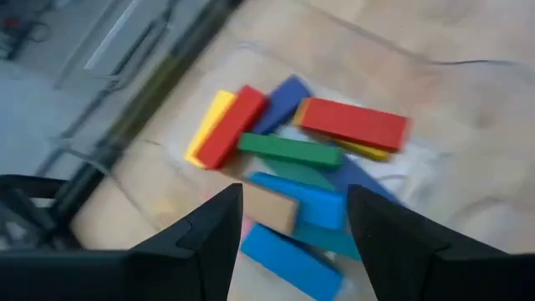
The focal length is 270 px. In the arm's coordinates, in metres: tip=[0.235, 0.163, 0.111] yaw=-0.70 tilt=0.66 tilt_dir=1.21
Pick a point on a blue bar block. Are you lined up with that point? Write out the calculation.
Blue bar block: pixel (322, 203)
Where the gripper would land if it went straight down: (314, 211)
Offset right in the picture: about 0.005 m
Offset up in the picture: about 0.005 m
Picture right, in the arm's axes = (cos(yaw), sin(yaw)) = (cos(-0.70), sin(-0.70)) = (0.765, -0.644)
Picture up, in the arm's axes = (-sin(yaw), cos(yaw)) = (0.644, 0.765)
Move = offset right * picture right + offset up * picture up = 0.005 * (0.765, -0.644) + 0.005 * (0.644, 0.765) = (0.007, 0.001) m
New position = tip + move = (0.235, 0.163) + (0.007, 0.001) = (0.242, 0.164) m
Distance to move = sqrt(0.007^2 + 0.001^2) = 0.007 m
Lined up (within 0.02 m)? 0.007 < 0.02, so yes
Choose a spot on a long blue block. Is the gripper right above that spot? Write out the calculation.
Long blue block: pixel (282, 257)
Where the gripper would land if it went straight down: (314, 211)
Offset right in the picture: about -0.025 m
Offset up in the picture: about -0.031 m
Picture right, in the arm's axes = (cos(yaw), sin(yaw)) = (cos(-0.70), sin(-0.70)) = (0.765, -0.644)
Picture up, in the arm's axes = (-sin(yaw), cos(yaw)) = (0.644, 0.765)
Move = offset right * picture right + offset up * picture up = -0.025 * (0.765, -0.644) + (-0.031) * (0.644, 0.765) = (-0.039, -0.008) m
New position = tip + move = (0.235, 0.163) + (-0.039, -0.008) = (0.196, 0.155) m
Distance to move = sqrt((-0.039)^2 + (-0.008)^2) = 0.040 m
Lined up (within 0.02 m)? 0.040 >= 0.02, so no
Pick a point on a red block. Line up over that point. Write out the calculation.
Red block: pixel (236, 122)
Where the gripper would land if it went straight down: (314, 211)
Offset right in the picture: about -0.060 m
Offset up in the picture: about 0.071 m
Picture right, in the arm's axes = (cos(yaw), sin(yaw)) = (cos(-0.70), sin(-0.70)) = (0.765, -0.644)
Picture up, in the arm's axes = (-sin(yaw), cos(yaw)) = (0.644, 0.765)
Move = offset right * picture right + offset up * picture up = -0.060 * (0.765, -0.644) + 0.071 * (0.644, 0.765) = (0.000, 0.093) m
New position = tip + move = (0.235, 0.163) + (0.000, 0.093) = (0.235, 0.256) m
Distance to move = sqrt(0.000^2 + 0.093^2) = 0.093 m
Lined up before the move (within 0.02 m)? 0.093 >= 0.02, so no
